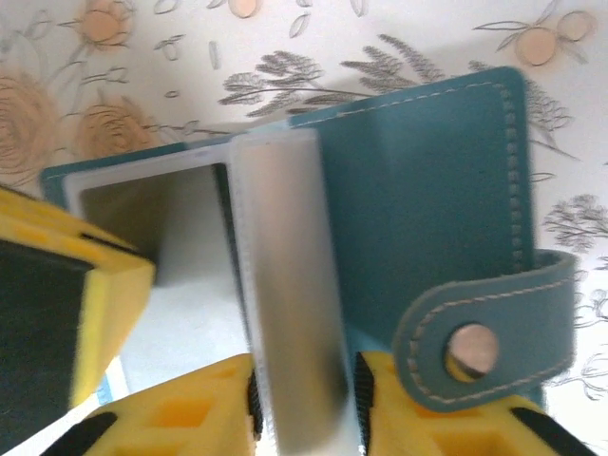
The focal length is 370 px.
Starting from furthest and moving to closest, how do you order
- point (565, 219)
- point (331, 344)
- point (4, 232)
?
1. point (565, 219)
2. point (331, 344)
3. point (4, 232)

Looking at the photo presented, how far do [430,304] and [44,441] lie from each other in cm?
18.1

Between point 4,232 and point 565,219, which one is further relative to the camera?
point 565,219

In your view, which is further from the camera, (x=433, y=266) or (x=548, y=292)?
(x=433, y=266)

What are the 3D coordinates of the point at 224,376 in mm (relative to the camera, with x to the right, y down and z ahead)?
(-17, 31, 78)

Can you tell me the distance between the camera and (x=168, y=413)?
6.8cm

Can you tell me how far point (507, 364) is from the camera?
0.066 m

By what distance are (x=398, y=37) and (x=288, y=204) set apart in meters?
0.066

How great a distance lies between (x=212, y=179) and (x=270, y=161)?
3.6cm

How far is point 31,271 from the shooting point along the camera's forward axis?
0.069 metres

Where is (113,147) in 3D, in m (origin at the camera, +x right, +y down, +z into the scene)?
(-0.068, -0.028, 0.130)

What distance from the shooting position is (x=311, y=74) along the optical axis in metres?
0.117

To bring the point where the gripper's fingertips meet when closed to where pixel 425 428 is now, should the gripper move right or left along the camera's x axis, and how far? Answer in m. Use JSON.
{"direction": "right", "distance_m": 0.017}

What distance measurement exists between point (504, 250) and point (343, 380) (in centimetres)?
5.4

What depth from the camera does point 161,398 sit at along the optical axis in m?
0.068

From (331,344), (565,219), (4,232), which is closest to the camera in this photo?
(4,232)

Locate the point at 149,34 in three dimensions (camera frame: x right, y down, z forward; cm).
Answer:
(-5.2, -6.3, 12.1)

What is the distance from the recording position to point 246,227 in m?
0.088

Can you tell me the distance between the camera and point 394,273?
4.11 inches

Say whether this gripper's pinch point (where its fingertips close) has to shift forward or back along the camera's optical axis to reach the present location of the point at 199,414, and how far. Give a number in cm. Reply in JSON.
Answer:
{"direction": "back", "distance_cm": 2.3}

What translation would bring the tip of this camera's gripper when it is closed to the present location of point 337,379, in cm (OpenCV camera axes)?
(0.7, 0.3, 0.0)

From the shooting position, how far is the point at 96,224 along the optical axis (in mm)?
123

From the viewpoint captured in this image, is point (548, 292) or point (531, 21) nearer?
point (548, 292)

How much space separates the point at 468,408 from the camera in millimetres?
63

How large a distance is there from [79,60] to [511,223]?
145 millimetres

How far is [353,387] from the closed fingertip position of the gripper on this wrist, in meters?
0.015

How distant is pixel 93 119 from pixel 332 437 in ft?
0.416
